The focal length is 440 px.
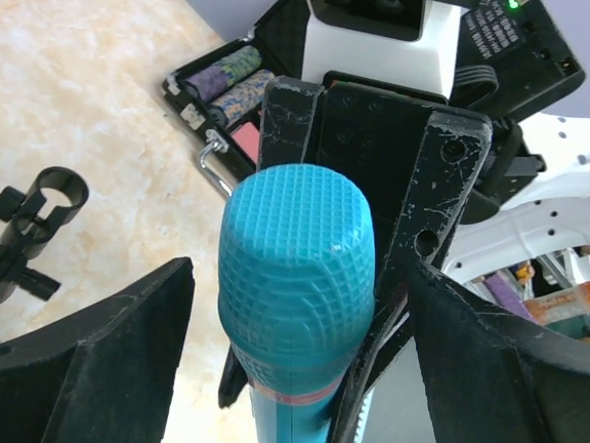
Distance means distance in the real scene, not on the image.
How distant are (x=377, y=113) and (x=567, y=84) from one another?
0.119 metres

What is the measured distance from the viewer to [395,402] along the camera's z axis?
629 millimetres

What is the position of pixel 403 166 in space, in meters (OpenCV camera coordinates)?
(0.041, -0.021, 0.168)

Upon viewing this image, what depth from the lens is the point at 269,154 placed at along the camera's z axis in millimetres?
171

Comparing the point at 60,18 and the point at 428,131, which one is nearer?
the point at 428,131

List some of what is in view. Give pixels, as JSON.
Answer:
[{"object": "empty stand clip", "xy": [45, 203]}]

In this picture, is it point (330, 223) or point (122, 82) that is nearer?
point (330, 223)

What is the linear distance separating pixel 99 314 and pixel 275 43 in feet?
2.254

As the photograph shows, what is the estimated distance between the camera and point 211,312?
0.498m

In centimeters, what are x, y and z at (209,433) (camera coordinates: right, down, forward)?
(-8.5, 21.0, 44.1)

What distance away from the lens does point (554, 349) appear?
0.249ft

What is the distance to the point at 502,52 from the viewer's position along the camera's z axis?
0.669ft

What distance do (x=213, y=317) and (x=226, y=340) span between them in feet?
0.099

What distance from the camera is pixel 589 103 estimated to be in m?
0.665

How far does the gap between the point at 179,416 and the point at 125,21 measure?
50.5 cm

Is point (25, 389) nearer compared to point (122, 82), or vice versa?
point (25, 389)

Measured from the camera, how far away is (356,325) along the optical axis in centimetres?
11.4

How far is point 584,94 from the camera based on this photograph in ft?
2.167
